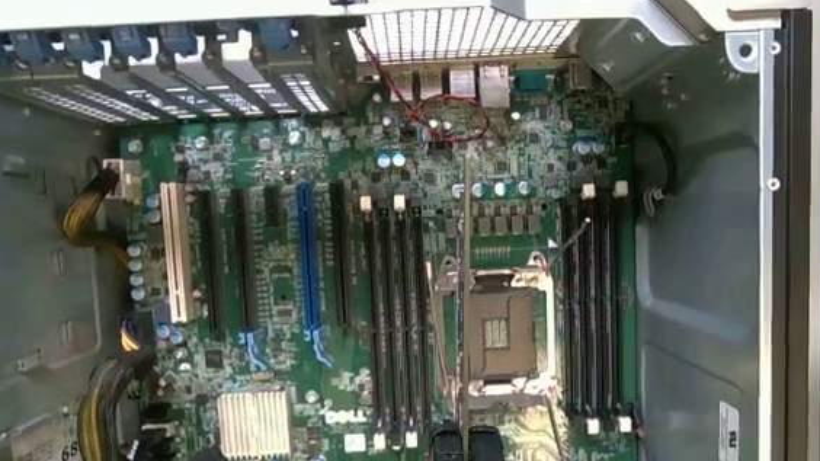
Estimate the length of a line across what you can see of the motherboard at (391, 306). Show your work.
Actual size ≈ 30.9 cm
Edges: (152, 339), (632, 273)
Apparent size = √((632 - 152)² + (339 - 273)²) = 485 px
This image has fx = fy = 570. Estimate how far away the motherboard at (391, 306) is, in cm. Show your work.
Depth = focal length × actual size / apparent size = 570 × 30.9 / 485 = 36.3 cm
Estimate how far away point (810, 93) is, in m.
0.211
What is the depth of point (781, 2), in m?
0.208
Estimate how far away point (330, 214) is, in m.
0.358
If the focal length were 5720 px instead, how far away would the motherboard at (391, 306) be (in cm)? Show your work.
Depth = focal length × actual size / apparent size = 5720 × 30.9 / 485 = 364.4 cm
